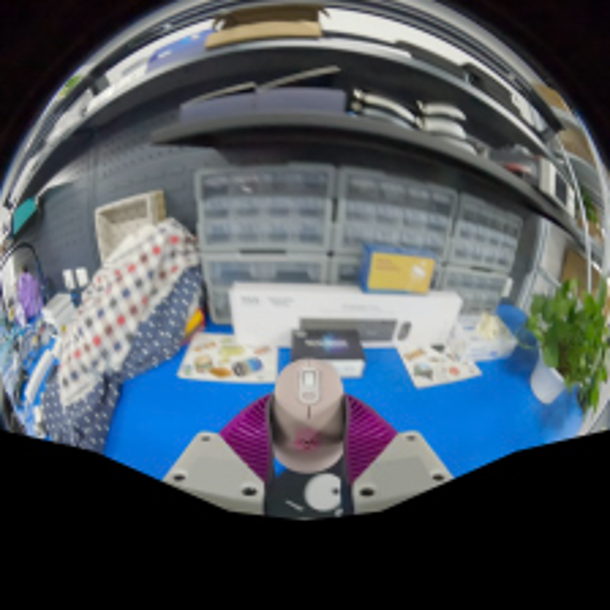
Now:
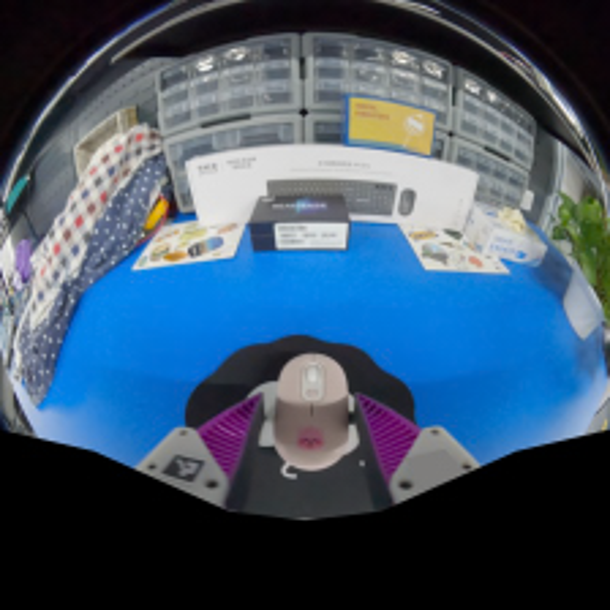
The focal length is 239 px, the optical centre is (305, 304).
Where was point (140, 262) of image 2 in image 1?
[184, 370]
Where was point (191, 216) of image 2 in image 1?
[225, 329]
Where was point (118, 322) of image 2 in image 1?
[180, 427]
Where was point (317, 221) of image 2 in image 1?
[340, 359]
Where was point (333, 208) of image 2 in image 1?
[352, 346]
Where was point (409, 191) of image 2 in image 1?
[407, 323]
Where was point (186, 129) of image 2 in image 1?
[226, 251]
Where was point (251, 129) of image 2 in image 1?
[286, 264]
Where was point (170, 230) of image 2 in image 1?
[206, 339]
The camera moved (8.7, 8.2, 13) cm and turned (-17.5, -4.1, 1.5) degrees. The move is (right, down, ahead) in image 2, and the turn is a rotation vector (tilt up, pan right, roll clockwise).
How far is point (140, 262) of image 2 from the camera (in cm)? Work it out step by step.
In image 1: (184, 370)
Lens distortion: too large to triangulate
Depth by eye ≈ 36.3 cm
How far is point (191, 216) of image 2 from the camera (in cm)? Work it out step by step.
In image 1: (225, 329)
Lens distortion: too large to triangulate
Depth by eye ≈ 47.1 cm
